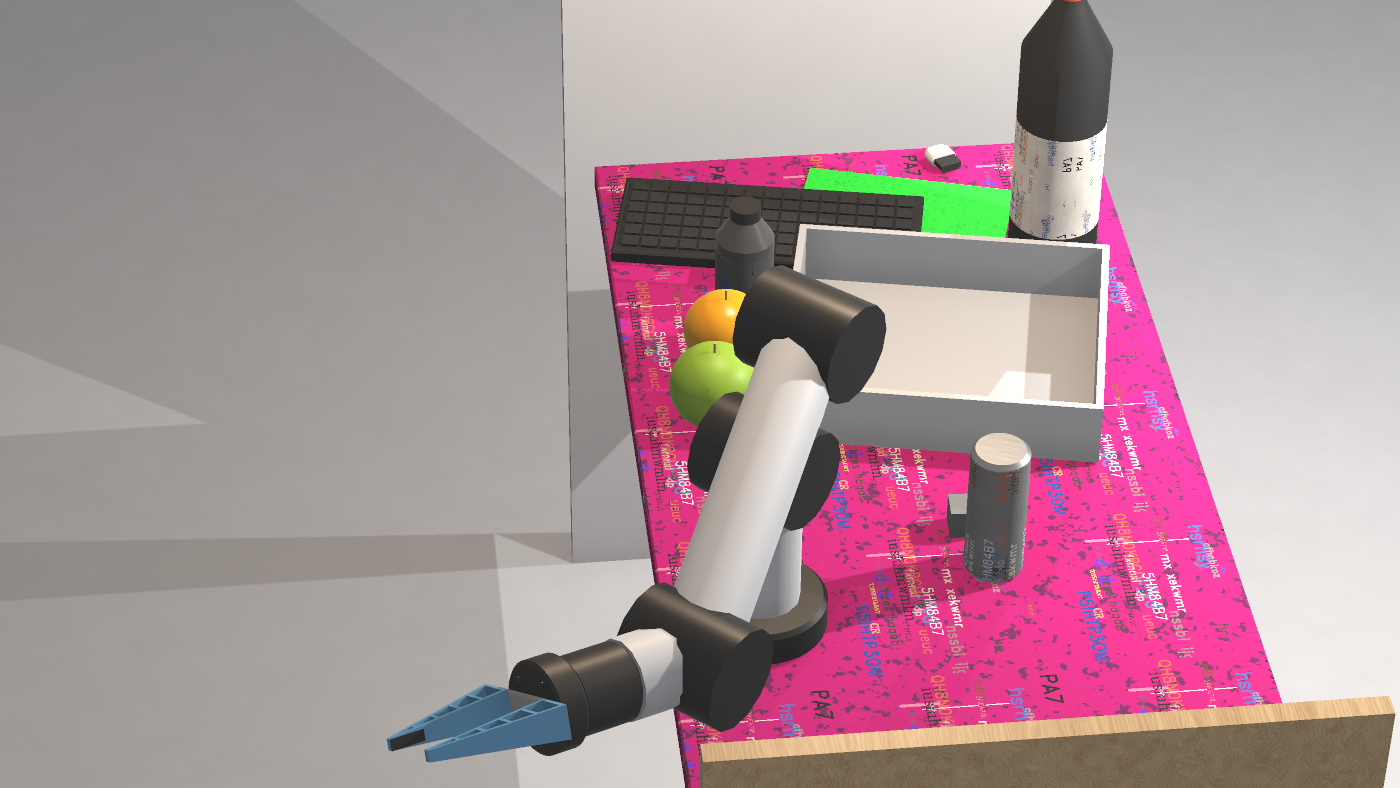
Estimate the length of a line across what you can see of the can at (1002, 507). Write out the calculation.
Physical span ≈ 5.1 cm
Edge pixels: (967, 505), (1026, 509)
Span in the image = √((1026 − 967)² + (509 − 505)²) = 59 px
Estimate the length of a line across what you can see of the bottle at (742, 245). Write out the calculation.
Physical span ≈ 5.5 cm
Edge pixels: (715, 245), (773, 245)
Span in the image = 773 − 715 = 58 px
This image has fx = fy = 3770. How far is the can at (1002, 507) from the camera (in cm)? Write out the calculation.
Depth = focal length × physical span ÷ span in the image = 3770 × 5.1 ÷ 59 = 325.9 cm
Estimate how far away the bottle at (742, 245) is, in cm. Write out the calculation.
Depth = focal length × physical span ÷ span in the image = 3770 × 5.5 ÷ 58 = 357.5 cm
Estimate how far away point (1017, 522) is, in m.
3.299
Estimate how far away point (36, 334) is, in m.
4.903
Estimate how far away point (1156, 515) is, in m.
3.414
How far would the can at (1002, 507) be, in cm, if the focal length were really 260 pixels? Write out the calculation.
Depth = focal length × physical span ÷ span in the image = 260 × 5.1 ÷ 59 = 22.5 cm
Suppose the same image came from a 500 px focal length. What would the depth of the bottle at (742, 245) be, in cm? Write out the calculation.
Depth = focal length × physical span ÷ span in the image = 500 × 5.5 ÷ 58 = 47.4 cm
